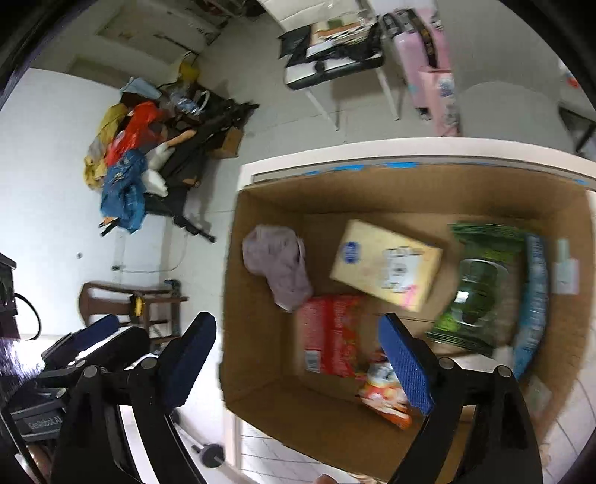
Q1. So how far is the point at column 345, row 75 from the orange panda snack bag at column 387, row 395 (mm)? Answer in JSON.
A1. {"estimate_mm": 996}

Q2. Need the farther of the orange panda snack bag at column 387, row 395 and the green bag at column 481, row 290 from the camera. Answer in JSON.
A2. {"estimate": "orange panda snack bag"}

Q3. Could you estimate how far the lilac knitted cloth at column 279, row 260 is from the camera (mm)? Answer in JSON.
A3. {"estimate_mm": 234}

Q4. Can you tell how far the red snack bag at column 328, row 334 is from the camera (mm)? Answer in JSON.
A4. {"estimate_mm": 244}

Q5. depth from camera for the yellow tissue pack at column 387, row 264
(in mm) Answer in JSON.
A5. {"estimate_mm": 205}

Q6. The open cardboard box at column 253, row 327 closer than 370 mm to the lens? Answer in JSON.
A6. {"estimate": true}

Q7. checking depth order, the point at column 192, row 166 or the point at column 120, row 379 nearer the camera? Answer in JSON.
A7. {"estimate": "point at column 120, row 379"}

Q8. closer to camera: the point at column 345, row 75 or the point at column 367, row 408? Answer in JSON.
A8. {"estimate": "point at column 367, row 408"}

